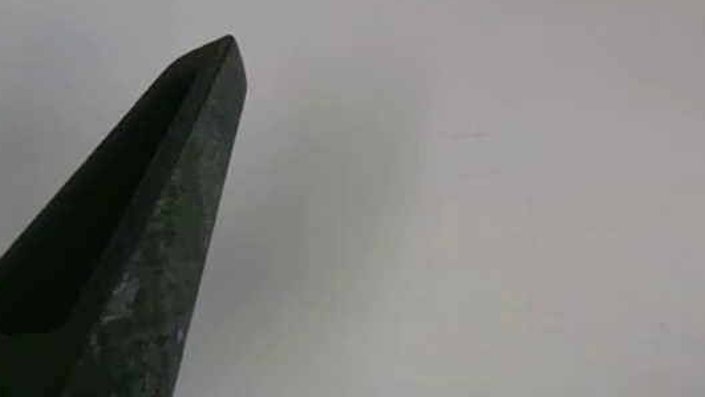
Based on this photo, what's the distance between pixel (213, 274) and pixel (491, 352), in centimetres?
10 cm
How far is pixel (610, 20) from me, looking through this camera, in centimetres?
33 cm
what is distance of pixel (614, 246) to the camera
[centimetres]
31 cm
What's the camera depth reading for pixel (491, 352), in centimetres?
31 cm
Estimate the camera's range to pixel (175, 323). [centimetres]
10 cm
